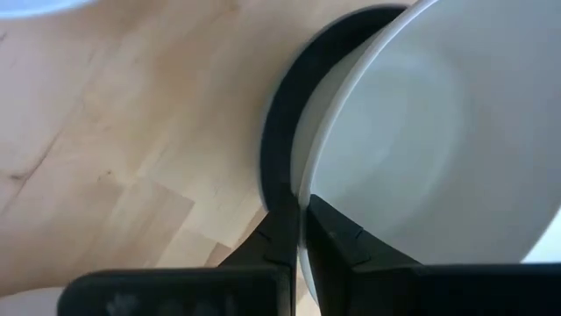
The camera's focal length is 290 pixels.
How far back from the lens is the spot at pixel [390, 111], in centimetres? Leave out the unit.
15.7
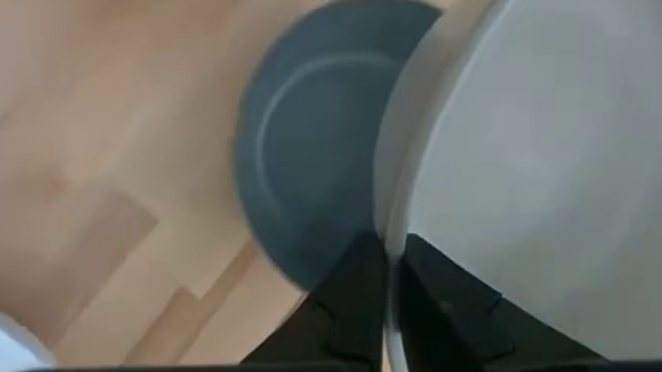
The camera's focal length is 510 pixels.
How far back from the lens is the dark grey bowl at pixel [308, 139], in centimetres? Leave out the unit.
27.0
